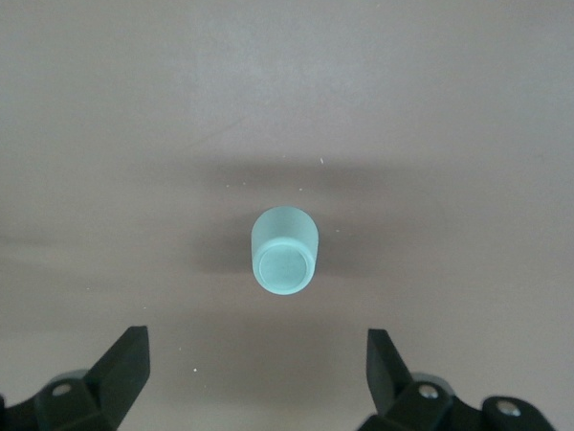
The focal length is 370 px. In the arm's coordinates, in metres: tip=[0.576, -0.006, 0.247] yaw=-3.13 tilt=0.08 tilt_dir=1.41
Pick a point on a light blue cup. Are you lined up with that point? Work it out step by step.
Light blue cup: pixel (285, 234)
Going straight down, the gripper lands at: (276, 220)
Gap right in the image ≈ 0.009 m
Gap up in the image ≈ -0.006 m
Image right, in the arm's axes = (cos(yaw), sin(yaw)) = (cos(-3.13), sin(-3.13)) = (-1.000, -0.012)
Image up, in the arm's axes = (-sin(yaw), cos(yaw)) = (0.012, -1.000)
Move = gap right · image right + gap up · image up = 0.009 · (-1.000, -0.012) + (-0.006) · (0.012, -1.000) = (-0.009, 0.006) m
Target = tip + move = (0.576, -0.006) + (-0.009, 0.006) = (0.567, 0.000) m
Distance to move = √((-0.009)² + 0.006²) = 0.011 m
Lined up (within 0.02 m)? 0.011 < 0.02, so yes
